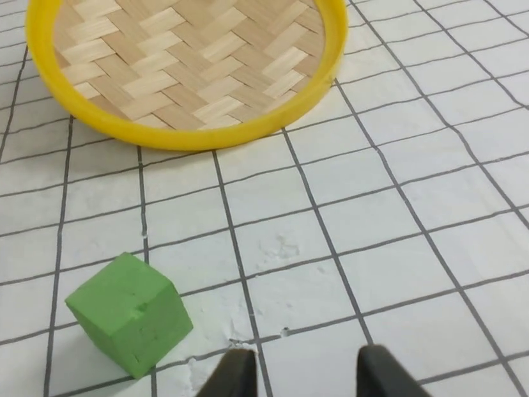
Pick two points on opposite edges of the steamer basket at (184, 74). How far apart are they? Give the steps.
Physical span ≈ 19.3 cm
Edges: (40, 75), (335, 75)
Span in the image = 335 - 40 = 295 px
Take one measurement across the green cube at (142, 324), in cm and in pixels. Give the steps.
Physical span ≈ 4.7 cm
Edges: (98, 273), (167, 352)
Span in the image = √((167 - 98)² + (352 - 273)²) = 105 px
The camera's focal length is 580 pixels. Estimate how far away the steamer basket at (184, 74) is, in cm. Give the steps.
Depth = focal length · physical span / span in the image = 580 · 19.3 / 295 = 37.9 cm
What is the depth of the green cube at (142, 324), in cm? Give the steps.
Depth = focal length · physical span / span in the image = 580 · 4.7 / 105 = 26.0 cm
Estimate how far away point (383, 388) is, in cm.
9.5
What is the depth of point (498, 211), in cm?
29.8
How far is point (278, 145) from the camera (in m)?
0.367
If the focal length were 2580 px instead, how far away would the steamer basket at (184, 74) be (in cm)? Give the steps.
Depth = focal length · physical span / span in the image = 2580 · 19.3 / 295 = 168.8 cm
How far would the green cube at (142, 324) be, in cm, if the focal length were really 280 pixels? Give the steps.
Depth = focal length · physical span / span in the image = 280 · 4.7 / 105 = 12.5 cm
